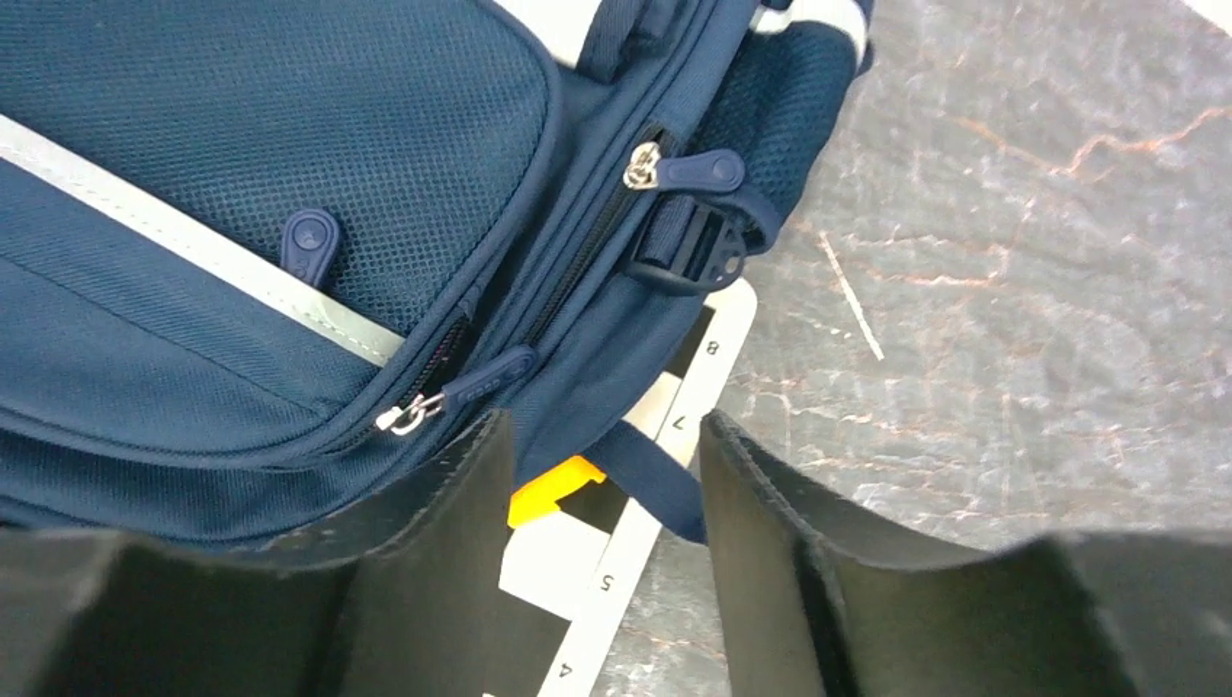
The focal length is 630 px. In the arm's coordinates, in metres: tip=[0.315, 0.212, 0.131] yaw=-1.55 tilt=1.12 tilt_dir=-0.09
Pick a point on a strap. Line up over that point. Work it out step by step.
Strap: at (644, 471)
Where the gripper would land: (571, 437)
Gap right in the image: about 0.035 m
Gap up in the image: about -0.009 m
Image right, in the arm's axes = (cos(yaw), sin(yaw)) = (cos(-1.55), sin(-1.55)) = (0.021, -1.000)
Image up, in the arm's axes = (-sin(yaw), cos(yaw)) = (1.000, 0.021)
Move = gap right * image right + gap up * image up = 0.035 * (0.021, -1.000) + (-0.009) * (1.000, 0.021) = (-0.008, -0.035) m
Target = tip + move = (0.315, 0.212) + (-0.008, -0.035) = (0.307, 0.177) m
Distance to move = sqrt((-0.008)^2 + (-0.035)^2) = 0.036 m
Lined up before the move (within 0.02 m)? 0.036 >= 0.02, so no
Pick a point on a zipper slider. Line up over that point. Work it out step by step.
Zipper slider: at (468, 388)
Where the gripper would land: (571, 437)
Gap right in the image: about -0.033 m
Gap up in the image: about 0.012 m
Image right, in the arm's axes = (cos(yaw), sin(yaw)) = (cos(-1.55), sin(-1.55)) = (0.021, -1.000)
Image up, in the arm's axes = (-sin(yaw), cos(yaw)) = (1.000, 0.021)
Move = gap right * image right + gap up * image up = -0.033 * (0.021, -1.000) + 0.012 * (1.000, 0.021) = (0.011, 0.033) m
Target = tip + move = (0.315, 0.212) + (0.011, 0.033) = (0.326, 0.245) m
Distance to move = sqrt(0.011^2 + 0.033^2) = 0.035 m
Lined up before the move (within 0.02 m)? 0.035 >= 0.02, so no
